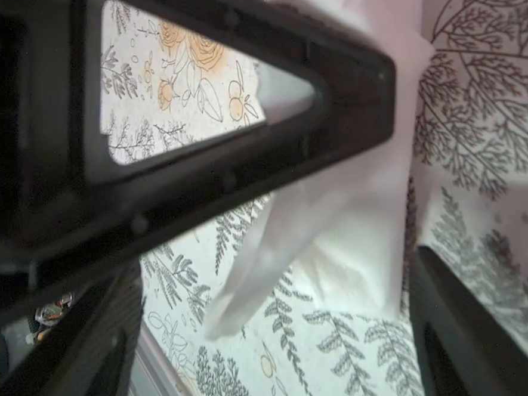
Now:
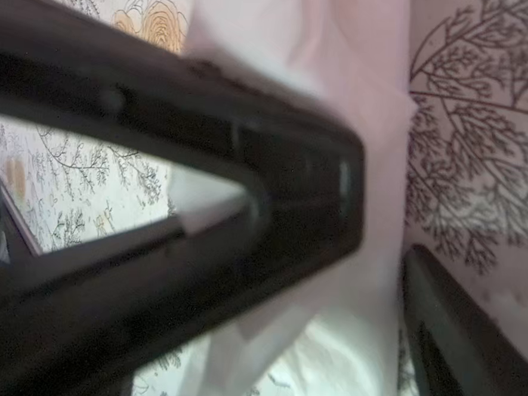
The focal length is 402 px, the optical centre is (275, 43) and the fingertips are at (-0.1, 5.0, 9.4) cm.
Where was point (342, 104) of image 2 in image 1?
[381, 40]
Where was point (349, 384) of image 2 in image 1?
[360, 294]
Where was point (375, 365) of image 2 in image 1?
[382, 277]
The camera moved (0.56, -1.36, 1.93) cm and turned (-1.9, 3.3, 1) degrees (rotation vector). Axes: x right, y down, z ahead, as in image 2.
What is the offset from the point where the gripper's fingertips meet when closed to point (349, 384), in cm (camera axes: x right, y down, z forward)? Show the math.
Match in image 1: (360, 294)
Lens distortion: small
Without the rotation = (360, 294) rotated by (1.9, -3.3, -1) degrees = (339, 272)
Disparity in y = 272 - 384 = -112 px
Pixels from centre = 272 - 43 = 229 px
Depth = (focal length * move down - pixels from centre * move ahead) / disparity = (402 * (-1.36) - 229 * 1.93) / (-112) = (-546.72 - 441.97) / (-112) = -988.69 / (-112) = 8.8 cm
Right of the camera ~ 1.6 cm
Down from the camera ~ 7.1 cm
Offset = (right, down, depth) - fingertips = (1.6, 7.1, 8.8) - (-0.1, 5.0, 9.4) = (1.7, 2.1, -0.6) cm
Would the fingertips close on that exact spot? maybe
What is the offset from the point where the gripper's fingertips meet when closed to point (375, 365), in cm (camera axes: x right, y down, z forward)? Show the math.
Match in image 1: (382, 277)
Lens distortion: small
Without the rotation = (382, 277) rotated by (1.9, -3.3, -1) degrees = (360, 255)
Disparity in y = 255 - 365 = -110 px
Pixels from centre = 255 - 43 = 212 px
Depth = (focal length * move down - pixels from centre * move ahead) / disparity = (402 * (-1.36) - 212 * 1.93) / (-110) = (-546.72 - 409.16) / (-110) = -955.88 / (-110) = 8.7 cm
Right of the camera ~ 2.2 cm
Down from the camera ~ 6.6 cm
Offset = (right, down, depth) - fingertips = (2.2, 6.6, 8.7) - (-0.1, 5.0, 9.4) = (2.3, 1.6, -0.7) cm
Would the fingertips close on that exact spot? maybe
